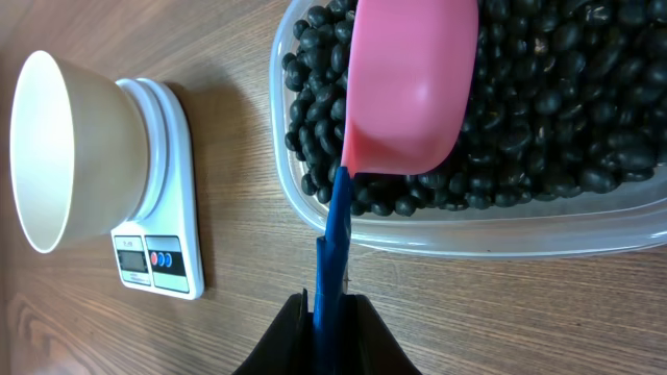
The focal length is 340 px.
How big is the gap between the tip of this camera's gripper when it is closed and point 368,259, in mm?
125

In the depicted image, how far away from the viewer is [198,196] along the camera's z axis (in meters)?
0.323

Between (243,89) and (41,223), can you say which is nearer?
(243,89)

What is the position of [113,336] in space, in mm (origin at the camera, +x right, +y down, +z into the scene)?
(-295, 204, 454)

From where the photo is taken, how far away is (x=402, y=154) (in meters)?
0.111

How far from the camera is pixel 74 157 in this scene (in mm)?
233

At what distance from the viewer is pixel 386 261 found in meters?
0.210

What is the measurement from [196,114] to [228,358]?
0.230 m

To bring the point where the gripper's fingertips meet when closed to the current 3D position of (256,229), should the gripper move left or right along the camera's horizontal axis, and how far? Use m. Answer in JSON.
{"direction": "left", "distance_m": 0.060}

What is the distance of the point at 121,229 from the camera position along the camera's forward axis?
1.218 ft

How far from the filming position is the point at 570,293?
0.507 ft

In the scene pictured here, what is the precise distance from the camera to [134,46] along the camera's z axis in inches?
15.39

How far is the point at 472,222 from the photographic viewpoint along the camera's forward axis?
115 mm

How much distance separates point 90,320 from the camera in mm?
500

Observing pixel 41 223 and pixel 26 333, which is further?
pixel 26 333

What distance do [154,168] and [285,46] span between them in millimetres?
201

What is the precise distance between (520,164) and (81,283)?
618 millimetres

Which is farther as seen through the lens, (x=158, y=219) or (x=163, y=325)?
(x=163, y=325)

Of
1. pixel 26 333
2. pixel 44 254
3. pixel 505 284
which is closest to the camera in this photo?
pixel 505 284

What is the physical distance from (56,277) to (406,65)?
2.372ft

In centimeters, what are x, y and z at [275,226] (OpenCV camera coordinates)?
(-4.2, 3.1, 26.4)

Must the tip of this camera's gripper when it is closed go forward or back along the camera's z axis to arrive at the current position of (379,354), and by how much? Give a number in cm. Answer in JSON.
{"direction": "back", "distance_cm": 3.3}

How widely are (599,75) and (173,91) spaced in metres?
0.347

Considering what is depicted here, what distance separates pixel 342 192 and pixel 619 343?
0.149 m

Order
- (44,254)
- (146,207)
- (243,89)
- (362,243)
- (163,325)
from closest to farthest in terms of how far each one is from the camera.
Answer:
(362,243) → (243,89) → (146,207) → (163,325) → (44,254)

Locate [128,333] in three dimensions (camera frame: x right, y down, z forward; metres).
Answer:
(-0.256, 0.187, 0.426)

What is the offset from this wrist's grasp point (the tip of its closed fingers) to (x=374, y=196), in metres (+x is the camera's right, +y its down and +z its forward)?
(0.019, -0.031, 0.045)
